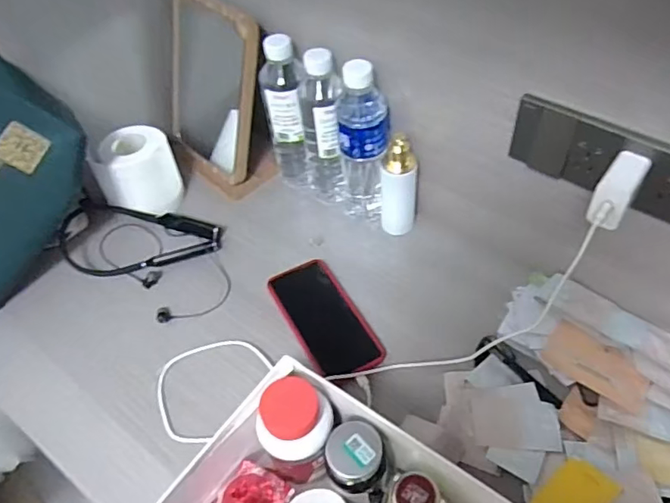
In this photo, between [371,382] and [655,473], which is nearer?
[655,473]

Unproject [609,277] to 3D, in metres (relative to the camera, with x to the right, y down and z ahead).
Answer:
(0.319, 0.030, 0.606)

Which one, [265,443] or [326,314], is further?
[326,314]

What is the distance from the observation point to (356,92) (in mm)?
593

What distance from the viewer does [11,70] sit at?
62.1 centimetres

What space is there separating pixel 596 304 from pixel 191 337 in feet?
1.57

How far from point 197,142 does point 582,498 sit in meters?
0.75

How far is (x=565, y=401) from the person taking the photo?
55.0 cm

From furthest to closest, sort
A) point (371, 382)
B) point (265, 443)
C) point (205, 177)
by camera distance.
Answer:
point (205, 177)
point (371, 382)
point (265, 443)

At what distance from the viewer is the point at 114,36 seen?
0.70m

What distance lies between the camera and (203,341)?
647mm

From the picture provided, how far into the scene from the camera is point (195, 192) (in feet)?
2.59

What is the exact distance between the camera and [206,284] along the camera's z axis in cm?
69.2

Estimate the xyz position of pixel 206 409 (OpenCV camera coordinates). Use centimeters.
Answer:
(-13.7, 16.8, 58.2)

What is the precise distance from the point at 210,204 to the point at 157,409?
295 mm

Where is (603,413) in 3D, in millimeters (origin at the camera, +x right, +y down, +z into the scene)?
(269, 162, 525)

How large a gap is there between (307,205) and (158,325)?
253 millimetres

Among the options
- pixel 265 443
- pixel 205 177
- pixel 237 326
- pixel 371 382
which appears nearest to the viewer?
pixel 265 443

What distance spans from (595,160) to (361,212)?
1.061 ft

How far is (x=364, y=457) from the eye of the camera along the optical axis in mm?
442

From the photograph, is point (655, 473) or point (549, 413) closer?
point (655, 473)

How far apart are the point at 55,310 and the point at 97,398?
147 mm

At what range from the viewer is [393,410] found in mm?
566
